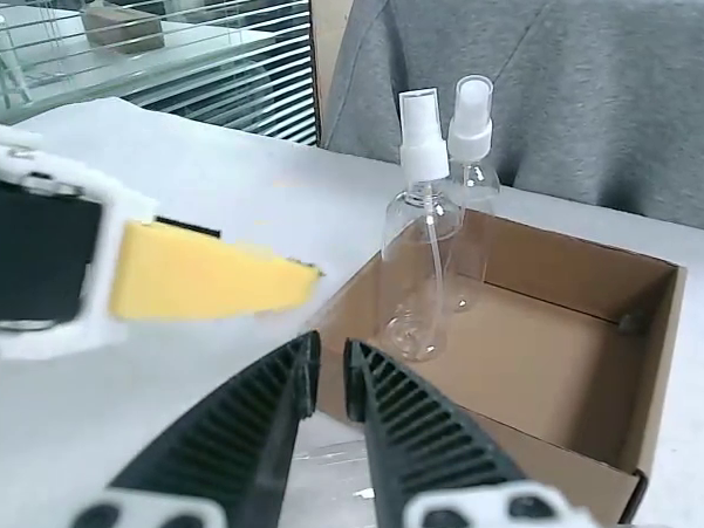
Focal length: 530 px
Prompt: What's the depth to the surface at (660, 64)?
1: 626 millimeters
2: 223 millimeters
3: 374 millimeters
4: 133 millimeters
Response: 3

Prompt: In terms of depth, which comes first from the camera: the surface at (46, 391) or the surface at (617, 32)?
1: the surface at (46, 391)
2: the surface at (617, 32)
Response: 1

Prompt: Can you tell how far the surface at (186, 197) is from the camera?
1: 744 millimeters
2: 460 millimeters
Response: 2

